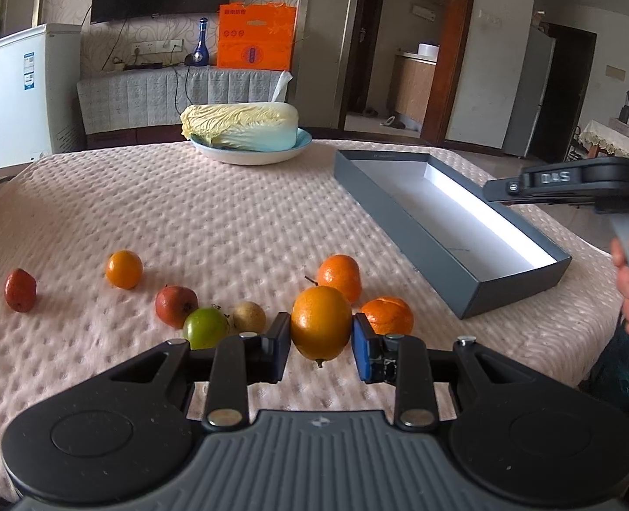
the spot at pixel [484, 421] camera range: 5.5 cm
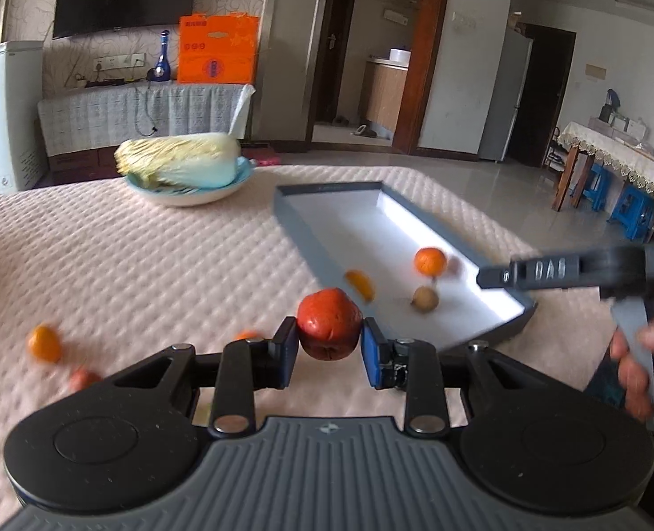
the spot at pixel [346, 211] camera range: 47.1 cm
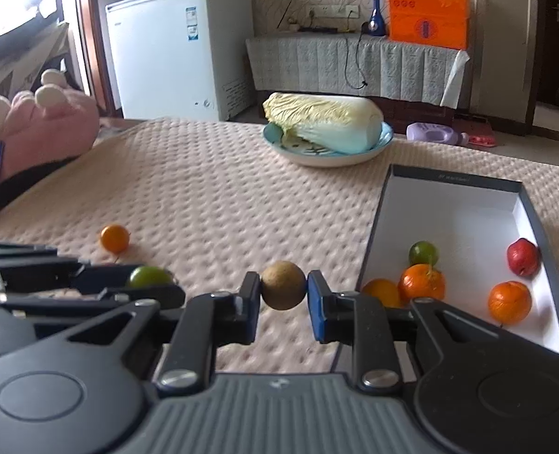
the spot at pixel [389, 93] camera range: 162.1 cm
